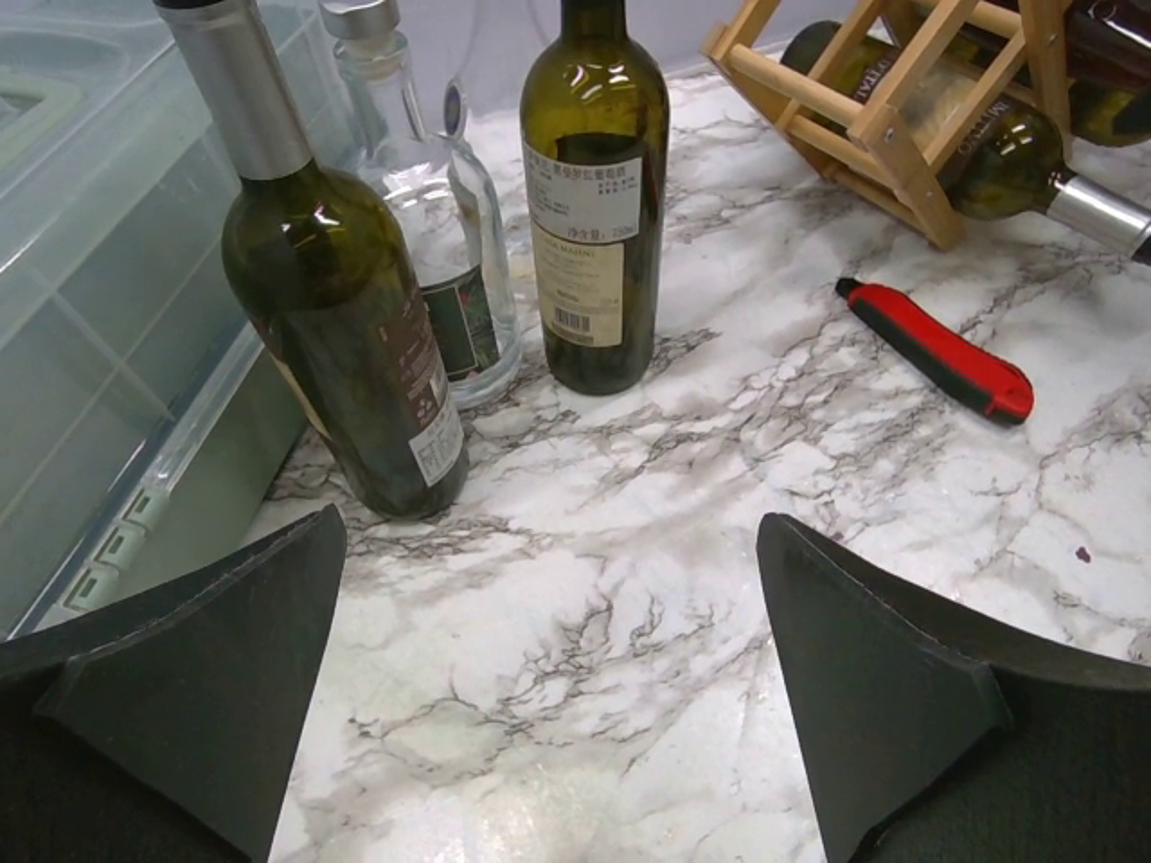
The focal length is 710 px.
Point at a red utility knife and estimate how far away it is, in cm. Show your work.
Location: (977, 378)
Opposite edges: (837, 286), (1029, 411)
Size in the image = √((1029 − 837)² + (411 − 286)²) = 229 px
True size ≈ 15.5 cm
Depth = focal length × true size ÷ size in the image = 710 × 15.5 ÷ 229 = 48.1 cm
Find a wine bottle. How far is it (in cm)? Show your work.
Location: (317, 268)
Opposite edges: (234, 292), (383, 205)
Size in the image = √((383 − 234)² + (292 − 205)²) = 173 px
True size ≈ 6.9 cm
Depth = focal length × true size ÷ size in the image = 710 × 6.9 ÷ 173 = 28.3 cm
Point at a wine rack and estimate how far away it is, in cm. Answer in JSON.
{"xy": [882, 162], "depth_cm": 38.6}
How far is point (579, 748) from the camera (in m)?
0.348
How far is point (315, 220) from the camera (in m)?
0.266
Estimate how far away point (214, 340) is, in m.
0.361
